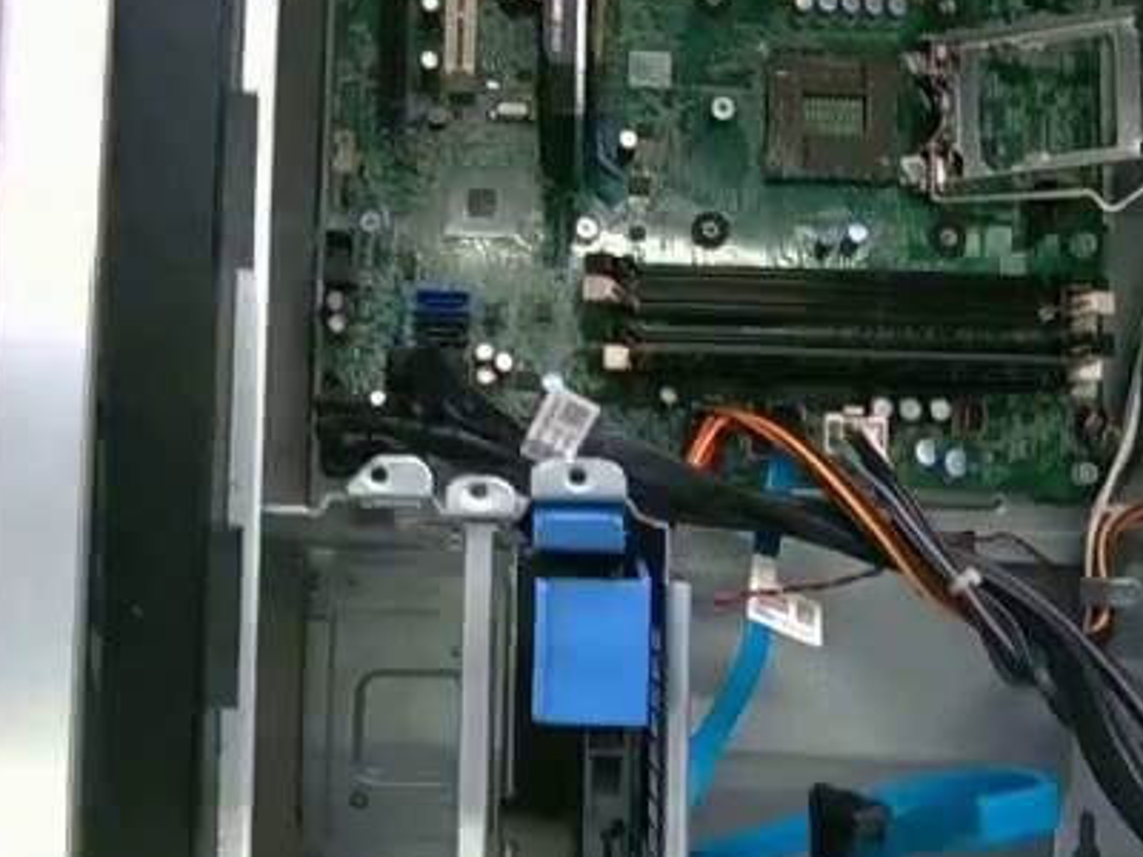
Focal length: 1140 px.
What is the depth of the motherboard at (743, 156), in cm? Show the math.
Physical size ≈ 23.6 cm
Opposite edges: (329, 136), (1102, 175)
Apparent size = sqrt((1102 - 329)^2 + (175 - 136)^2) = 774 px
Depth = focal length * physical size / apparent size = 1140 * 23.6 / 774 = 34.8 cm
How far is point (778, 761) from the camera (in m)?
0.36
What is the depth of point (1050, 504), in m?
0.36
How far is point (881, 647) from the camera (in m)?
0.37
